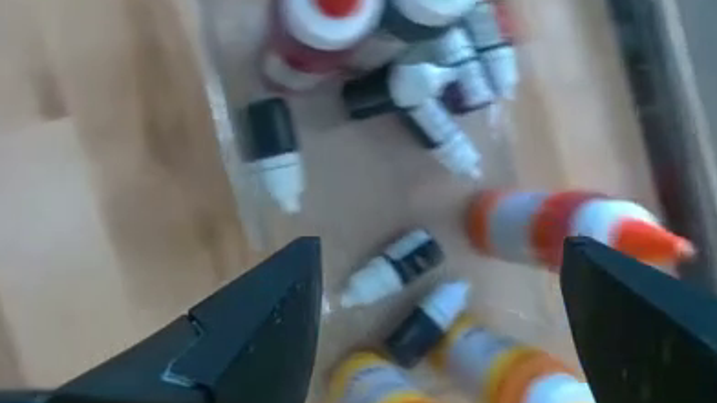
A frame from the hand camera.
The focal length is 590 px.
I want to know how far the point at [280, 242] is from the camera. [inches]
around 10.7 inches

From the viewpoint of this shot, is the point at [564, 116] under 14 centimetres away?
no

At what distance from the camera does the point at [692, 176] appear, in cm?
around 31.2 centimetres

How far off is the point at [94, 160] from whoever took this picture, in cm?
around 25.2 centimetres

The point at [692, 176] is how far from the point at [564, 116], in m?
around 0.081 metres

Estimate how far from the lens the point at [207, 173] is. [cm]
around 26.3 centimetres

